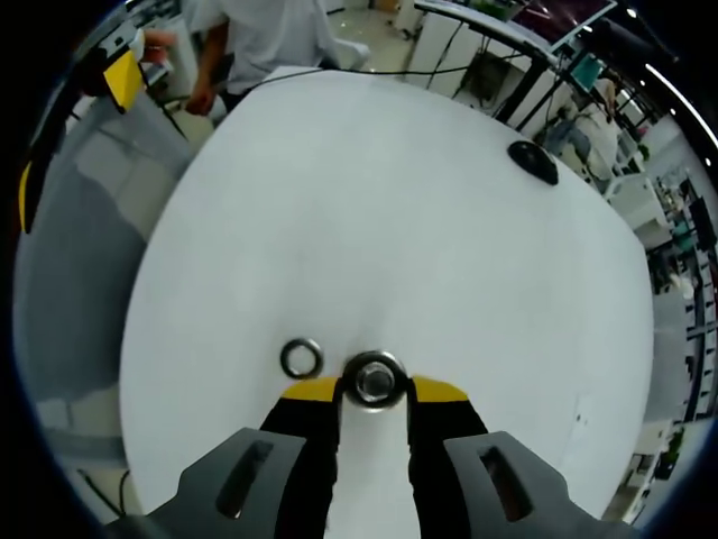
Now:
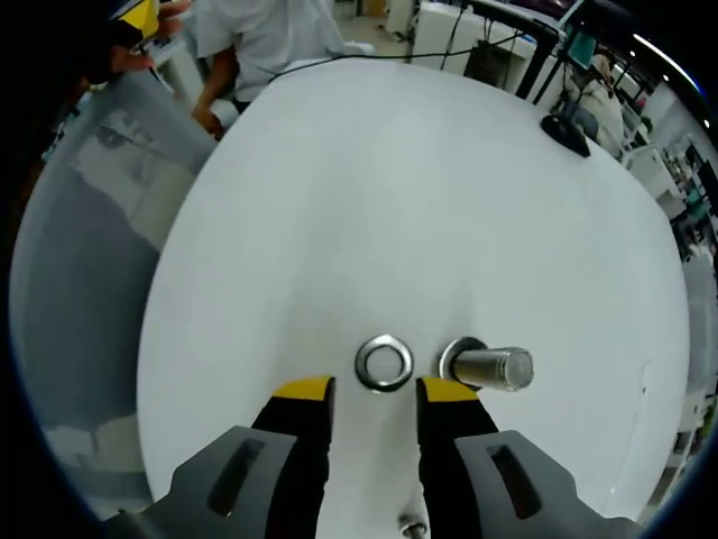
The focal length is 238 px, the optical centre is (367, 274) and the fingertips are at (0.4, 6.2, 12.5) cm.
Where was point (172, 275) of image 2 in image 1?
[157, 270]
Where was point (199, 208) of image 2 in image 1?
[183, 210]
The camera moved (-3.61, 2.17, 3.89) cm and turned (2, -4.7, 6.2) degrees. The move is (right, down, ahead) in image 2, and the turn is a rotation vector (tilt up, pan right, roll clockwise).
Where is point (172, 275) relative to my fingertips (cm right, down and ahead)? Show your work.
In image 1: (157, 270)
Lens distortion: too large to triangulate
Estimated depth ≈ 15.1 cm
Right of the camera ≈ -16.5 cm
Down from the camera ≈ 0.1 cm
From the fingertips = (right, down, depth) − fingertips = (-16.5, 0.1, 15.1) − (0.4, 6.2, 12.5) = (-16.9, -6.1, 2.6) cm
Would the fingertips close on that exact spot? no
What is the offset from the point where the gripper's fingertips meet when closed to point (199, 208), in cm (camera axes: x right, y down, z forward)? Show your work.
In image 1: (183, 210)
Lens distortion: too large to triangulate
Estimated depth ≈ 17.2 cm
Right of the camera ≈ -15.4 cm
Down from the camera ≈ -6.0 cm
From the fingertips = (right, down, depth) − fingertips = (-15.4, -6.0, 17.2) − (0.4, 6.2, 12.5) = (-15.8, -12.2, 4.7) cm
Would the fingertips close on that exact spot? no
